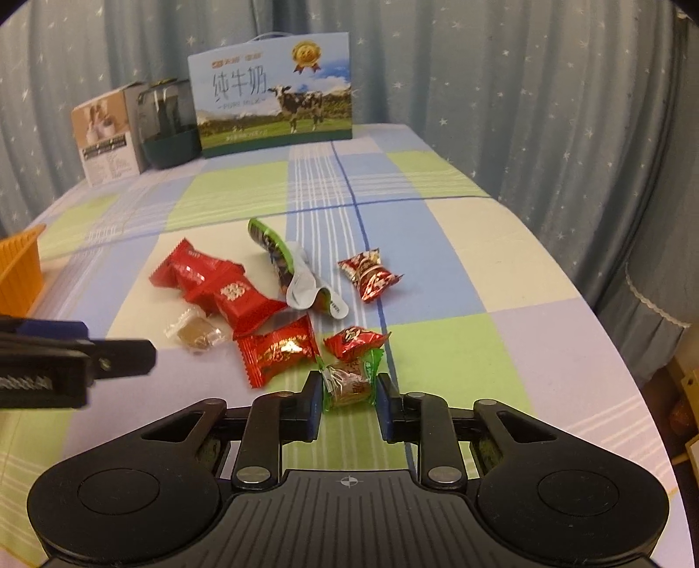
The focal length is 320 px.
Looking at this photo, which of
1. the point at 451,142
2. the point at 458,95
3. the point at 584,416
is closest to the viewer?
the point at 584,416

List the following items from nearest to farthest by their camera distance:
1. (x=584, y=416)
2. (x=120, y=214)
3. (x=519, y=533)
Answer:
(x=519, y=533) → (x=584, y=416) → (x=120, y=214)

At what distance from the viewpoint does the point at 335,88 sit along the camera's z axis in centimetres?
46.7

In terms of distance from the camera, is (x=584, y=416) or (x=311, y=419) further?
(x=584, y=416)

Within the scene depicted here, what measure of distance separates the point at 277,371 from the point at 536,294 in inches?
7.98

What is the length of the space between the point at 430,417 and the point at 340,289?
168 millimetres

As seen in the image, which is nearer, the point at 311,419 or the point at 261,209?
the point at 311,419

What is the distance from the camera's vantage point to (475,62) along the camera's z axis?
0.581m

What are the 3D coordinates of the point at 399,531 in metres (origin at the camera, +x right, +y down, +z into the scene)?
(0.008, 0.037, 0.043)

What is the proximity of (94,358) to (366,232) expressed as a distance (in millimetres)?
246

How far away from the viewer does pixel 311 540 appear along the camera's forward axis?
41mm

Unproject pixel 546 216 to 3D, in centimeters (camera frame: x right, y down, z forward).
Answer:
(65.8, -28.4, 91.9)

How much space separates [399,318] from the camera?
220 millimetres

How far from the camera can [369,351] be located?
0.170 meters

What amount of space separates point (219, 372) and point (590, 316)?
0.910ft

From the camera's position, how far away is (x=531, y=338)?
0.201 metres

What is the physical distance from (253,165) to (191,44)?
495 millimetres

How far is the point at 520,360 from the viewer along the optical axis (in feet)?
0.617

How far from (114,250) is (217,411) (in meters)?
0.336

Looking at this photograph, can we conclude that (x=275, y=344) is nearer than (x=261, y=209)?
Yes

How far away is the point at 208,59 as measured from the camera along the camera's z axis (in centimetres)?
39.6

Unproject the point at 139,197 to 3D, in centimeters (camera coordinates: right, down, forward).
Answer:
(-31.9, -16.0, 40.8)

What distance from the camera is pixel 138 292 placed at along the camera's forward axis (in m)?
0.250
